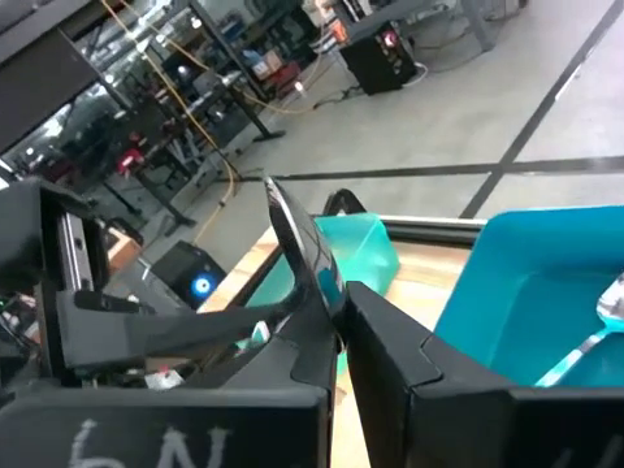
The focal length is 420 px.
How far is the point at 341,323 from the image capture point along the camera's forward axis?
0.298 feet

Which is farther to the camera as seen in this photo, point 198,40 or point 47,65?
point 198,40

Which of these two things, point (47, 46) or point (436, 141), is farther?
point (47, 46)

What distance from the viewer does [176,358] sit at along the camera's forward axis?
154 mm

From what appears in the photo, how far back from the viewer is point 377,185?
2458mm

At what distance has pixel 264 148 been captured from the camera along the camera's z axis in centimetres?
454.6

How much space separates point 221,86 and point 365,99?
60.90 inches

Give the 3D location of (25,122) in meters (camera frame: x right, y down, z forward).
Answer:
(-2.393, -0.929, 3.467)

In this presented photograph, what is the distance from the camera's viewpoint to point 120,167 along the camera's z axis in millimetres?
3695

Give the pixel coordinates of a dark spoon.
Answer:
(300, 260)

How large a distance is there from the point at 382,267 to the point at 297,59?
4.920m

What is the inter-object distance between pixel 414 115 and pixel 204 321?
2.911m

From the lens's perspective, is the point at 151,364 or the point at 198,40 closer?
the point at 151,364

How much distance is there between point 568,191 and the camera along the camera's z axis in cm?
153.9

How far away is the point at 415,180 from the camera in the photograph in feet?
7.313

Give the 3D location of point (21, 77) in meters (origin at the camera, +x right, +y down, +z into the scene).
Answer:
(-2.409, -1.299, 3.435)

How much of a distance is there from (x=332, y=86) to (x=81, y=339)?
4.794 metres

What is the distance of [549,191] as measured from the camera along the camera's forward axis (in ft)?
5.236
